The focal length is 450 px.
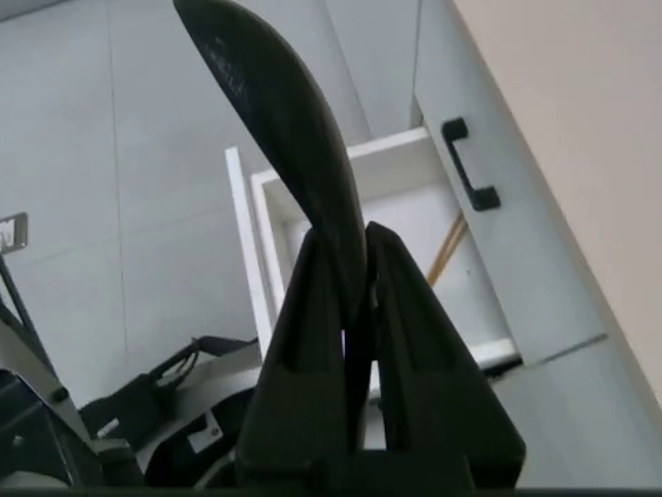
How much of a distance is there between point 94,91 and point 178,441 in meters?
1.142

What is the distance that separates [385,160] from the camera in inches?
25.60

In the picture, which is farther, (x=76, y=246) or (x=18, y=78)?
(x=18, y=78)

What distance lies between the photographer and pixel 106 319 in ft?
3.710

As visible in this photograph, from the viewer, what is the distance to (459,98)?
426 millimetres

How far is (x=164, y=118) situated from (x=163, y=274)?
1.589 feet

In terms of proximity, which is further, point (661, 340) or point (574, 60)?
point (574, 60)

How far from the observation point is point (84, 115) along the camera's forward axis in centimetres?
136.5

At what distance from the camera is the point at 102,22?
148.7 cm

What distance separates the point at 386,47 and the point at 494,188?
14.71 inches

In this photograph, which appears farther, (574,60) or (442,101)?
(442,101)

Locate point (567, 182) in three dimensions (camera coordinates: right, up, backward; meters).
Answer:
(0.142, 0.039, -0.270)

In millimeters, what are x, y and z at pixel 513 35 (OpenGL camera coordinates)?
(128, 151, -315)

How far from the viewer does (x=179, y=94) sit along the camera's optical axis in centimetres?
132.3

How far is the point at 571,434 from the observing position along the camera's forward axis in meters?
0.373

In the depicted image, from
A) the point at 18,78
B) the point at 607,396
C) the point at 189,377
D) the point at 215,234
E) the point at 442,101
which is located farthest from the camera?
the point at 18,78

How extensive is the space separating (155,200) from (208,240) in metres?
0.215

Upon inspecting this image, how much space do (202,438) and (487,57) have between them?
0.798m

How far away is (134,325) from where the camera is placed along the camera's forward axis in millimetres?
1116

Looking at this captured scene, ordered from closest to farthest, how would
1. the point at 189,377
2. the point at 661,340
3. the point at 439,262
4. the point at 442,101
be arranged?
1. the point at 661,340
2. the point at 442,101
3. the point at 439,262
4. the point at 189,377

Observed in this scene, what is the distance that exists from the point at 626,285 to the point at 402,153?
0.429 metres

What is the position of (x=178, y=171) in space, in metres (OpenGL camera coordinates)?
(-0.432, 0.214, -1.237)

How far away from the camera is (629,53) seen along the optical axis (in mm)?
297
